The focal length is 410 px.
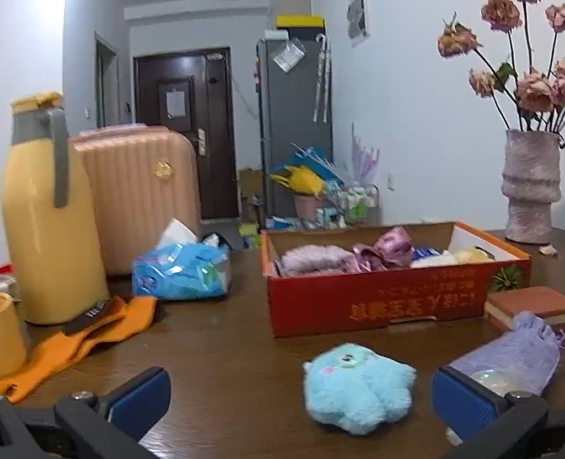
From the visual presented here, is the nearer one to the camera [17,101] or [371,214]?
[17,101]

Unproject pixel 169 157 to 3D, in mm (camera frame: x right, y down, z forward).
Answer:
(-179, -115, 632)

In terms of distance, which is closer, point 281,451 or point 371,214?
point 281,451

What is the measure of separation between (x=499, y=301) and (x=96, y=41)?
3.783 meters

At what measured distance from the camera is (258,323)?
475 mm

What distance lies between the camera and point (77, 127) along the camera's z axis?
9.071ft

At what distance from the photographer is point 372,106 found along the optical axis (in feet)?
7.481

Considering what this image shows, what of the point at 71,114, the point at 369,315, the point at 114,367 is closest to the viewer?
the point at 114,367

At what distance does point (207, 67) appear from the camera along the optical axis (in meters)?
4.578

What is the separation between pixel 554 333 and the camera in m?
0.343

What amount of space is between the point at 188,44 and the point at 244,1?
32.66 inches

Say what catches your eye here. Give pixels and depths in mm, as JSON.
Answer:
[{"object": "open red cardboard box", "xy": [392, 287], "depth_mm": 429}, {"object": "dark brown wooden tabletop", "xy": [248, 342], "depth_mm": 431}, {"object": "fluffy light-blue plush toy", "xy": [359, 388], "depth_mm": 282}]

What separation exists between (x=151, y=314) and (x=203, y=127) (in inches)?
177.16

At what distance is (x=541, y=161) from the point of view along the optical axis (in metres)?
0.699

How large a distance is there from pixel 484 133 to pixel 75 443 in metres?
1.419

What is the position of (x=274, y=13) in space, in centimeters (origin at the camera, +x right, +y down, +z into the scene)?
(-10.7, -222.8, 382.5)

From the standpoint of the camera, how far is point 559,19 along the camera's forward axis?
52.0 centimetres

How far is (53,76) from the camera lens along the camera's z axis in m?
2.393
